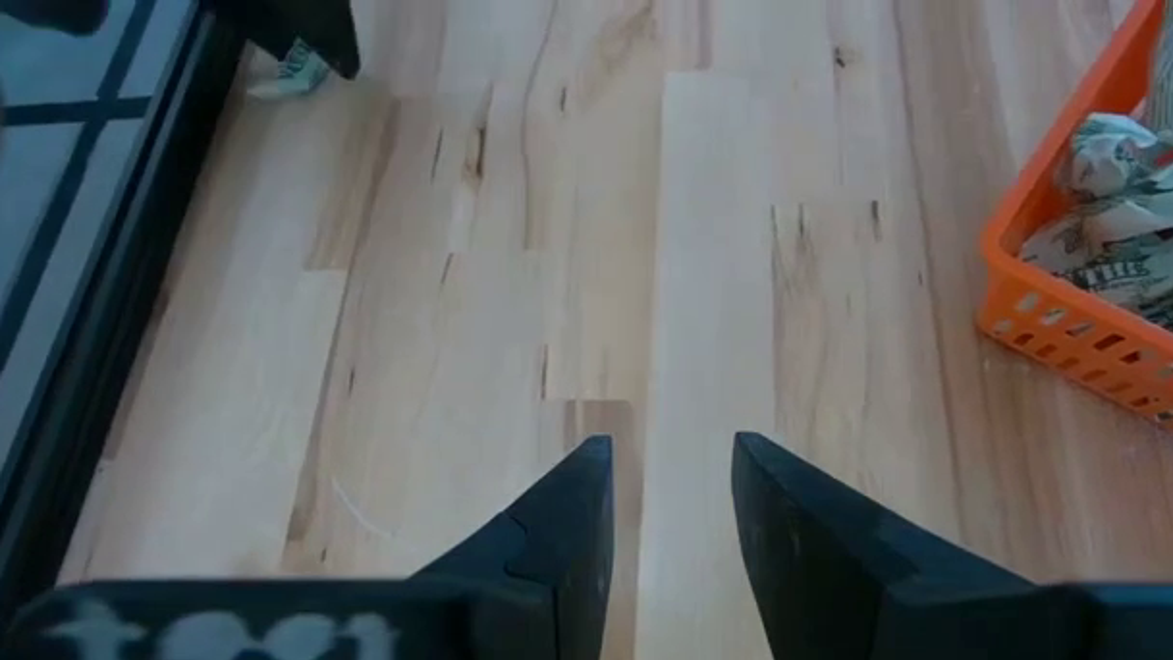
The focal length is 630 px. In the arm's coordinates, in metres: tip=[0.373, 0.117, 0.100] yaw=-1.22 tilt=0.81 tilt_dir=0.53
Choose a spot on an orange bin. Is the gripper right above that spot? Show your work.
Orange bin: pixel (1129, 359)
Spot straight below the gripper: (715, 546)
Error right in the image: about 0.113 m
Error up in the image: about 0.038 m
Image right, in the arm's axes = (cos(yaw), sin(yaw)) = (cos(-1.22), sin(-1.22)) = (0.344, -0.939)
Image up, in the arm's axes = (-sin(yaw), cos(yaw)) = (0.939, 0.344)
Move = error right * image right + error up * image up = 0.113 * (0.344, -0.939) + 0.038 * (0.939, 0.344) = (0.075, -0.093) m
Target = tip + move = (0.373, 0.117) + (0.075, -0.093) = (0.448, 0.024) m
Distance to move = sqrt(0.075^2 + (-0.093)^2) = 0.119 m
Lined up (within 0.02 m)? 0.119 >= 0.02, so no
